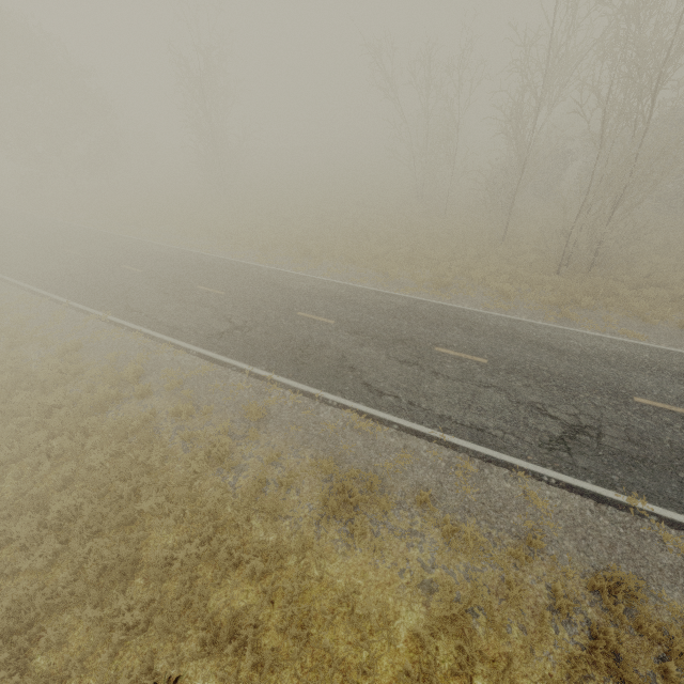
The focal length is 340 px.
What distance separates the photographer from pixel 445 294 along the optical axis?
16.1 meters

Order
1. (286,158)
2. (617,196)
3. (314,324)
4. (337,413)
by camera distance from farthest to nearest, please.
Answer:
(286,158) → (617,196) → (314,324) → (337,413)

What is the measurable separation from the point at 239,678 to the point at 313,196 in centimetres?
3247

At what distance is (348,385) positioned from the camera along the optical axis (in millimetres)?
10891

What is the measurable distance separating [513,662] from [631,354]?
10661 millimetres

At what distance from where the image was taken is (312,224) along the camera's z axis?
941 inches

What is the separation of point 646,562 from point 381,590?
533cm

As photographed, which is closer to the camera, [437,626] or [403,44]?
[437,626]

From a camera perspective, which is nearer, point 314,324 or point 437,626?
point 437,626

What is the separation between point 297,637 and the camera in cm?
607

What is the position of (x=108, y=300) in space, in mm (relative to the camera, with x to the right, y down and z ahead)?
(-10824, -1907, 15852)

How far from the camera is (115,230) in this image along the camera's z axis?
25.3 metres

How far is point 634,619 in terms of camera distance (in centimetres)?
610

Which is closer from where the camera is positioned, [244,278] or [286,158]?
[244,278]

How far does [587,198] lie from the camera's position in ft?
51.6

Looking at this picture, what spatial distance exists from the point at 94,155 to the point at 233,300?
94.7ft

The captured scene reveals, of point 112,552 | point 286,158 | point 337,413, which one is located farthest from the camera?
point 286,158

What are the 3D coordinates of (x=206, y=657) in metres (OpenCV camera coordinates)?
(-2.35, 5.50, 5.95)

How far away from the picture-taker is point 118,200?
106ft

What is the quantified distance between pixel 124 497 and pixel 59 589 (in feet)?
5.93
